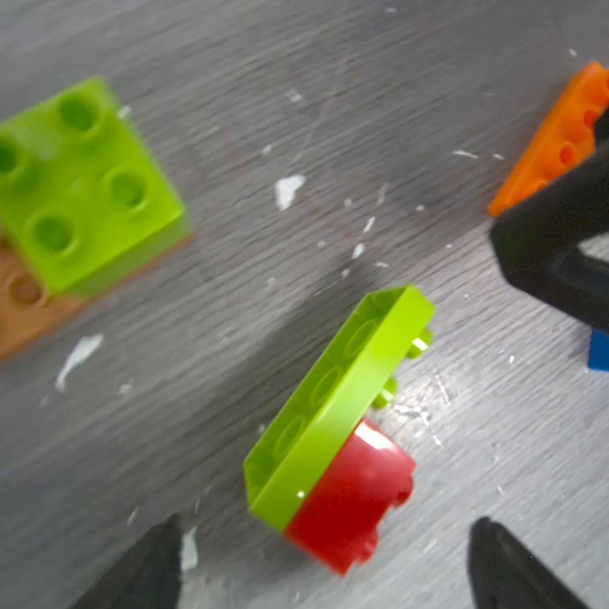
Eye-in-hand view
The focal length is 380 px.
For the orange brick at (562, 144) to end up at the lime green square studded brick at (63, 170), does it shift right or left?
Left

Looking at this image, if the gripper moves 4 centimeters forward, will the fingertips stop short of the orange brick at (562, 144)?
Yes

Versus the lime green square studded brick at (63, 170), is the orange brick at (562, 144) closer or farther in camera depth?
Farther

